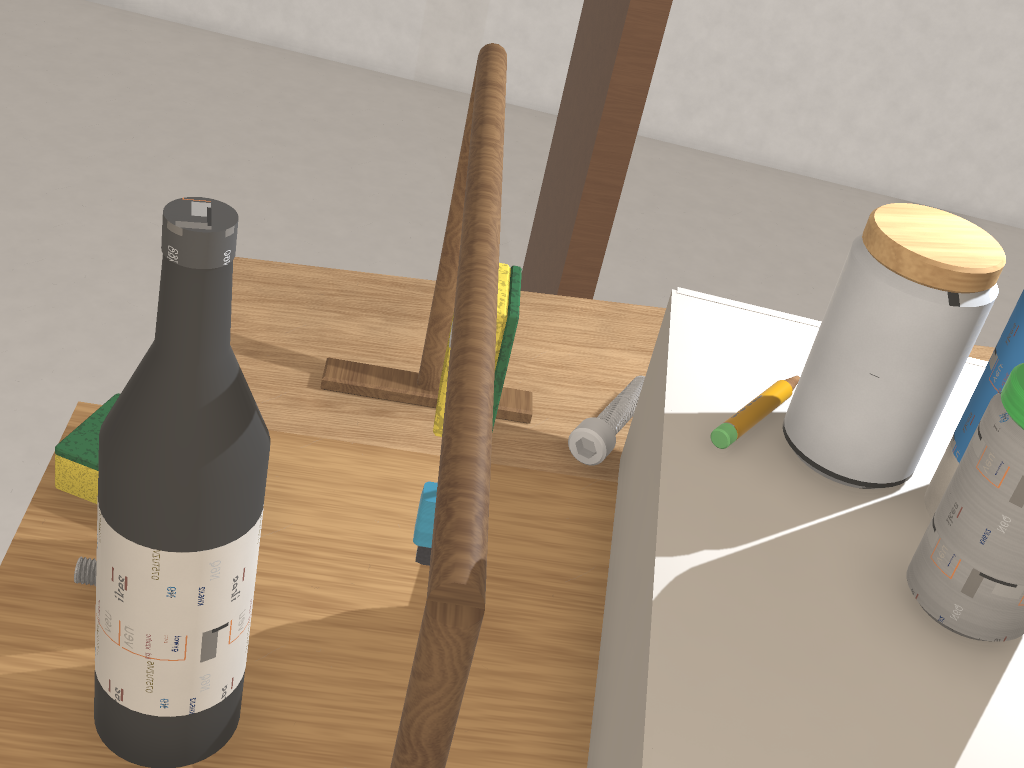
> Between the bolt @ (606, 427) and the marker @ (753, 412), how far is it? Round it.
20 centimeters
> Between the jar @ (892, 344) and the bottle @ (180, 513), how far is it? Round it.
37 centimeters
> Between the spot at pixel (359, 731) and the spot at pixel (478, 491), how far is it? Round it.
31 centimeters
